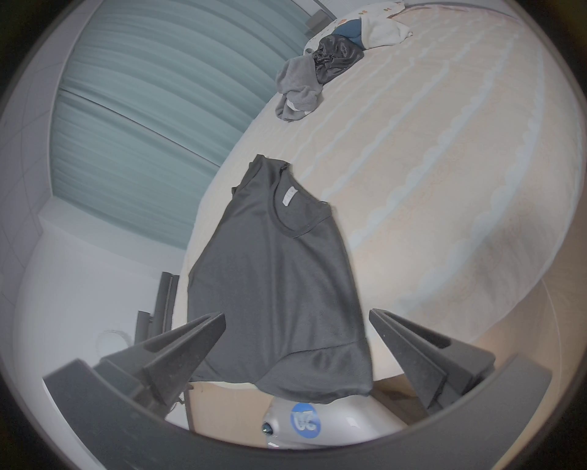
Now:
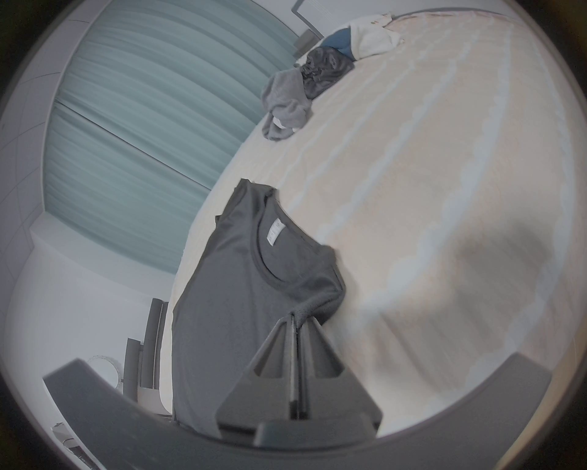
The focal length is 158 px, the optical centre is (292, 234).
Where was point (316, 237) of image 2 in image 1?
[320, 198]
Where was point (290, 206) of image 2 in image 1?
[301, 176]
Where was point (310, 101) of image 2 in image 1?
[321, 86]
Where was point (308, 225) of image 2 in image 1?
[315, 190]
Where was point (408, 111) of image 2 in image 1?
[398, 106]
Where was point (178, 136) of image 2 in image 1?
[188, 113]
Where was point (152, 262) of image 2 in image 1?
[162, 237]
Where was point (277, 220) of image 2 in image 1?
[291, 187]
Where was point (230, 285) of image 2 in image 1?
[250, 240]
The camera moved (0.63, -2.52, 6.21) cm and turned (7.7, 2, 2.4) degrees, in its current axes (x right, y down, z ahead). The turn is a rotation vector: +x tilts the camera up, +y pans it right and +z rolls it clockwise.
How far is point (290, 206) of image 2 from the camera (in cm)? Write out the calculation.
Match in image 1: (301, 176)
Lens distortion: small
Corrected for the turn = (301, 176) rotated by (-7.7, -2, -2.4) degrees = (293, 199)
Shift in y = 199 − 206 = -7 px, too small to triangulate
Depth by eye ≈ 21.4 cm
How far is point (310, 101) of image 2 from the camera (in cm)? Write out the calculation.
Match in image 1: (321, 86)
Lens distortion: too large to triangulate
Depth by eye ≈ 35.4 cm
